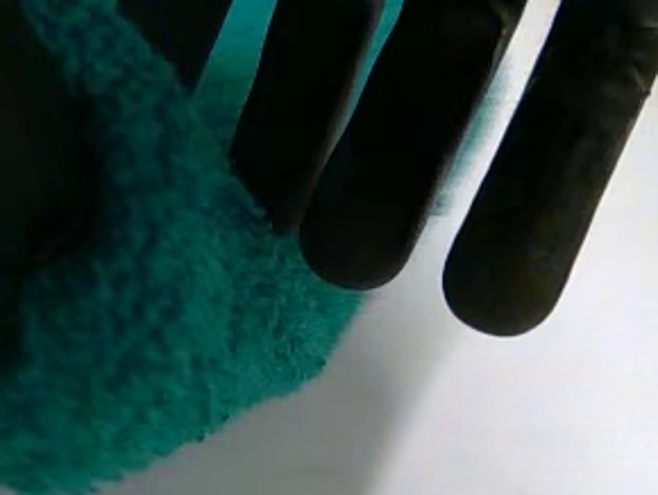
> closer to camera: pixel (234, 489) or pixel (405, 428)?
pixel (234, 489)
> Find the depth of pixel (296, 76).
approx. 13.7 centimetres
> How far do you reckon pixel (325, 382) is from pixel (266, 403)?
approx. 1.5 centimetres
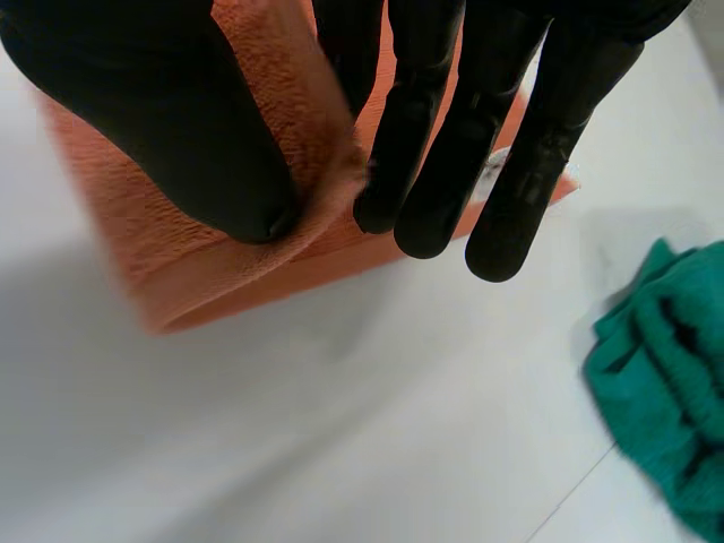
> closer to camera: pixel (619, 467) or pixel (491, 492)?
pixel (491, 492)
> Find the depth of pixel (347, 276).
approx. 23.0 centimetres
> How far do you reckon pixel (706, 501) is from pixel (584, 266)?
approx. 16.3 centimetres
